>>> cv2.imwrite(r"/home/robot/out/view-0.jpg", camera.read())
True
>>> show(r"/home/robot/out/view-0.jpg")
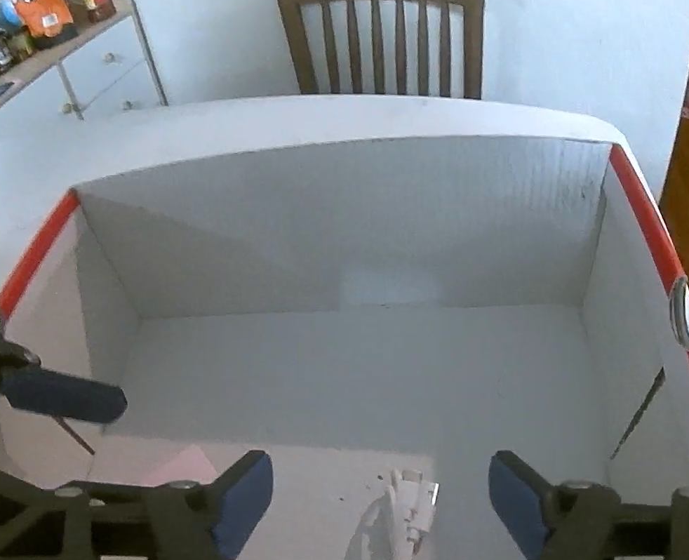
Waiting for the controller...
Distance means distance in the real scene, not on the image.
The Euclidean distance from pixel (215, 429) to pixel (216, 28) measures 116.3cm.
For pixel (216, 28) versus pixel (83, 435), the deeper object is pixel (216, 28).
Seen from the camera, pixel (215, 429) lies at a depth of 26.0cm.
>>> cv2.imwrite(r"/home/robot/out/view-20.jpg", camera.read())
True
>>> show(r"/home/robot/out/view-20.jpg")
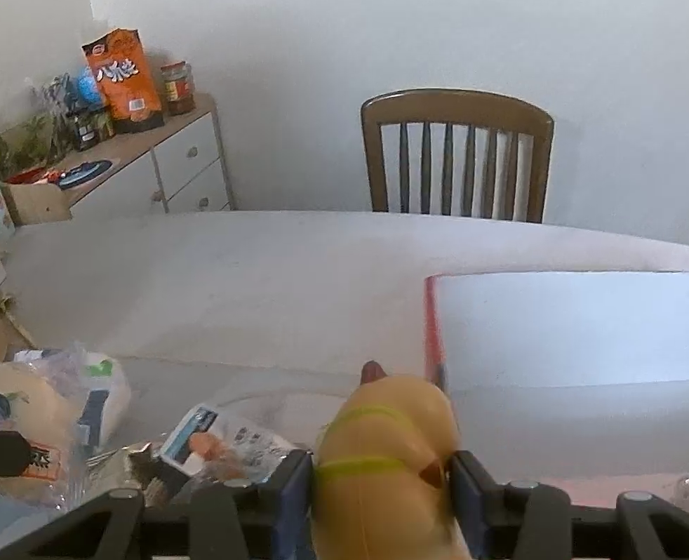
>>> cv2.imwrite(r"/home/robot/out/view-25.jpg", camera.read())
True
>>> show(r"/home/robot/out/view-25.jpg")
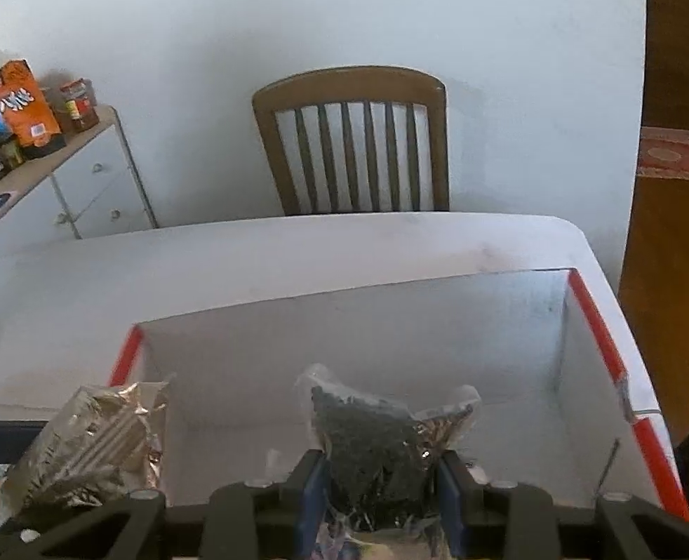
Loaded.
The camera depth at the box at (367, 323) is 31.8cm.
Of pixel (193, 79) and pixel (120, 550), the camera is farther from pixel (193, 79).
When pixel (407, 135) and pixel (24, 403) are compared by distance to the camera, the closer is pixel (24, 403).
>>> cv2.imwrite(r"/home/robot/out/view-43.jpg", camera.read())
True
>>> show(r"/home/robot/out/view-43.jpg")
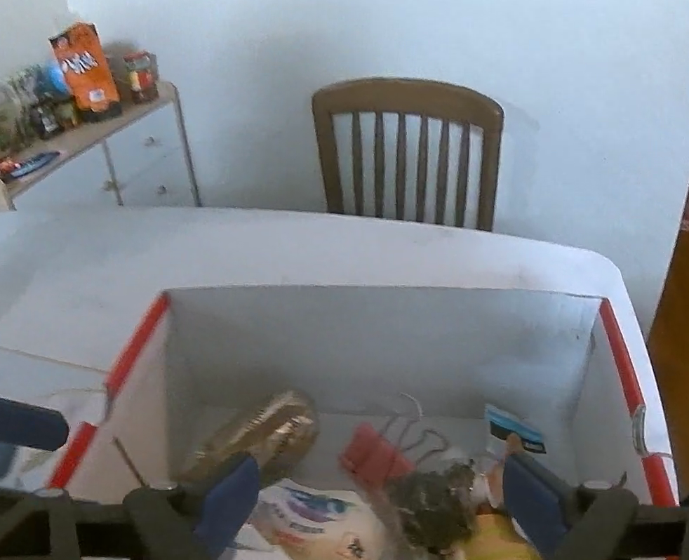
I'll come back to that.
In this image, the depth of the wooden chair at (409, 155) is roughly 122.0cm.
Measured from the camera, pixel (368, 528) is 24.6cm away.
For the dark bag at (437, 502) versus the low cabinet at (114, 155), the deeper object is the low cabinet.
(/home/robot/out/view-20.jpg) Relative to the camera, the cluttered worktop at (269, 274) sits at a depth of 58.0cm.
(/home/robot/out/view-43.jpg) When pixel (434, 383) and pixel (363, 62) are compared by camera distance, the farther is pixel (363, 62).
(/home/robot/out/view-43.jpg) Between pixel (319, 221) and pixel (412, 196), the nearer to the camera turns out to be pixel (319, 221).
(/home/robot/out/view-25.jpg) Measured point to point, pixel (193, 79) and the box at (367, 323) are 109.3cm apart.
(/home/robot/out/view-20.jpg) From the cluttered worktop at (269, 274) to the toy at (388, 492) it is 47.8cm.
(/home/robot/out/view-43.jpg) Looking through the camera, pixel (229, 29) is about 117.9cm away.
